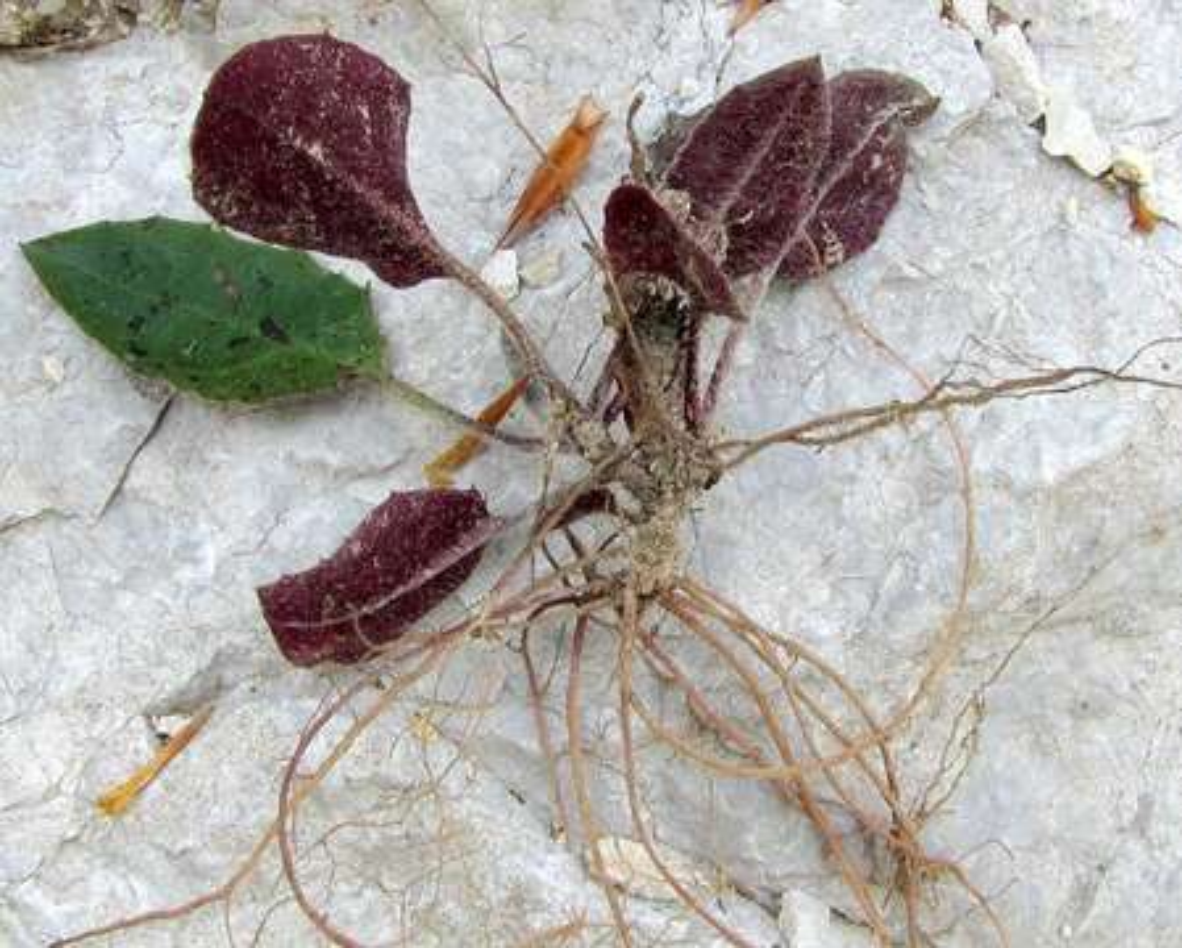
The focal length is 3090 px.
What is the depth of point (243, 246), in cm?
41.6
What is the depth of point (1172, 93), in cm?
44.1
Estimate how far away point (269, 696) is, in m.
0.422
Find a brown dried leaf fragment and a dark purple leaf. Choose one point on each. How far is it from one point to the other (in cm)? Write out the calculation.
Brown dried leaf fragment: at (556, 172), depth ~ 42.7 cm
Dark purple leaf: at (314, 154), depth ~ 39.5 cm
Offset across the image ~ 3.1 cm
Depth offset = 42.7 - 39.5 = 3.2 cm
Distance = sqrt(offset across the image**2 + depth offset**2) = sqrt(3.1**2 + 3.2**2) = 4.5 cm
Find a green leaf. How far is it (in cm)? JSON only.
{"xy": [211, 309], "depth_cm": 41.3}
